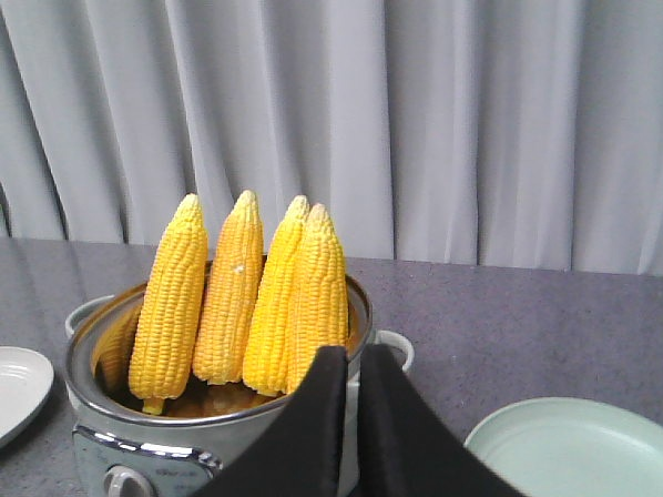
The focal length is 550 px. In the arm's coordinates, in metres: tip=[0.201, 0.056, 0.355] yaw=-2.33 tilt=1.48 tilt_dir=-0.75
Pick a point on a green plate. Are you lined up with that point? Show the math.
Green plate: pixel (599, 462)
Going straight down, the gripper lands: below the image
Error right in the image: about 0.177 m
Error up in the image: about 0.230 m
Image right, in the arm's axes = (cos(yaw), sin(yaw)) = (cos(-2.33), sin(-2.33)) = (-0.688, -0.725)
Image up, in the arm's axes = (-sin(yaw), cos(yaw)) = (0.725, -0.688)
Move = error right * image right + error up * image up = 0.177 * (-0.688, -0.725) + 0.230 * (0.725, -0.688) = (0.045, -0.287) m
Target = tip + move = (0.201, 0.056) + (0.045, -0.287) = (0.246, -0.231) m
Distance to move = sqrt(0.045^2 + (-0.287)^2) = 0.291 m
Lined up (within 0.02 m)? 0.291 >= 0.02, so no
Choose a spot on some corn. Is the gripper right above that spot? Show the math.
Corn: pixel (240, 294)
Going straight down, the gripper lands: below the image
Error right in the image: about -0.114 m
Error up in the image: about 0.326 m
Image right, in the arm's axes = (cos(yaw), sin(yaw)) = (cos(-2.33), sin(-2.33)) = (-0.688, -0.725)
Image up, in the arm's axes = (-sin(yaw), cos(yaw)) = (0.725, -0.688)
Move = error right * image right + error up * image up = -0.114 * (-0.688, -0.725) + 0.326 * (0.725, -0.688) = (0.315, -0.142) m
Target = tip + move = (0.201, 0.056) + (0.315, -0.142) = (0.516, -0.086) m
Distance to move = sqrt(0.315^2 + (-0.142)^2) = 0.346 m
Lined up (within 0.02 m)? 0.346 >= 0.02, so no
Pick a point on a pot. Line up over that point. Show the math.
Pot: pixel (123, 455)
Going straight down, the gripper lands: below the image
Error right in the image: about -0.161 m
Error up in the image: about 0.161 m
Image right, in the arm's axes = (cos(yaw), sin(yaw)) = (cos(-2.33), sin(-2.33)) = (-0.688, -0.725)
Image up, in the arm's axes = (-sin(yaw), cos(yaw)) = (0.725, -0.688)
Move = error right * image right + error up * image up = -0.161 * (-0.688, -0.725) + 0.161 * (0.725, -0.688) = (0.227, 0.006) m
Target = tip + move = (0.201, 0.056) + (0.227, 0.006) = (0.428, 0.062) m
Distance to move = sqrt(0.227^2 + 0.006^2) = 0.227 m
Lined up already (within 0.02 m)? 0.227 >= 0.02, so no
